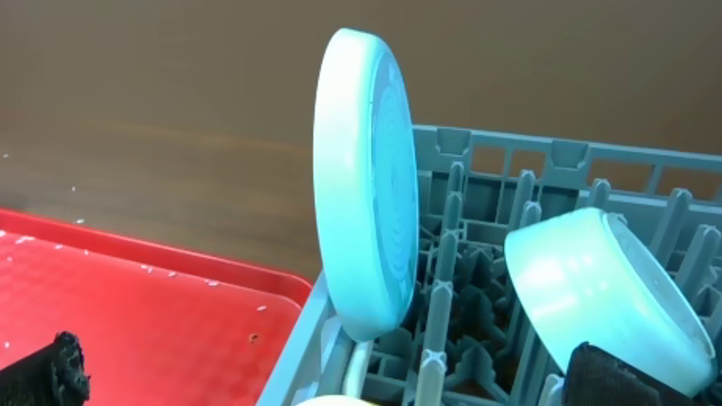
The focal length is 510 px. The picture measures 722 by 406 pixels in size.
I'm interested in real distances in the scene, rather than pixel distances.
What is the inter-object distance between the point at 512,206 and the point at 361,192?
0.953ft

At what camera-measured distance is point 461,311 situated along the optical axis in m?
0.357

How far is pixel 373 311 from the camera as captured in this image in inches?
8.68

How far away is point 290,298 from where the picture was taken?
391 millimetres

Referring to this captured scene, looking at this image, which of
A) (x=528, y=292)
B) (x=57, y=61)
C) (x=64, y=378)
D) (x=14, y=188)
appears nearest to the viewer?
(x=64, y=378)

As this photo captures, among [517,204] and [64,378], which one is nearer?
[64,378]

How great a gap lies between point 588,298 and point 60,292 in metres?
0.364

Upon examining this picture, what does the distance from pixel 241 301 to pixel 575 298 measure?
0.236m

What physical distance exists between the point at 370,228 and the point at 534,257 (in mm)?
106

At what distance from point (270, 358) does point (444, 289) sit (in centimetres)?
13.9

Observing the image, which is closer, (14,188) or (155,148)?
(14,188)

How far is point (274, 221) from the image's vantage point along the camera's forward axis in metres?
0.492

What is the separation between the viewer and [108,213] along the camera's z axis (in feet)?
1.613

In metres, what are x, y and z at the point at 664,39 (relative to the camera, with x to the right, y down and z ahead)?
(0.303, -0.163, 0.521)

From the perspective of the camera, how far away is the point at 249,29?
61.3 cm

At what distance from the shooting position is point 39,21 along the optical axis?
675 millimetres

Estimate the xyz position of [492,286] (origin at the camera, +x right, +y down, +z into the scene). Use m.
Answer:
(0.095, 0.060, 0.382)

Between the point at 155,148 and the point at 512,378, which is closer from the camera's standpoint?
the point at 512,378

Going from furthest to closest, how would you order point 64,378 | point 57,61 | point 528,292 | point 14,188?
1. point 57,61
2. point 14,188
3. point 528,292
4. point 64,378

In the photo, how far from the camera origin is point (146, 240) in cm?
45.2

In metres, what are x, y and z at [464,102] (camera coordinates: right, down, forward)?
(0.119, -0.117, 0.595)

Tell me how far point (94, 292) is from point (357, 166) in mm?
287

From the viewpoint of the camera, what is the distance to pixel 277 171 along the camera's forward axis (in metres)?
0.592
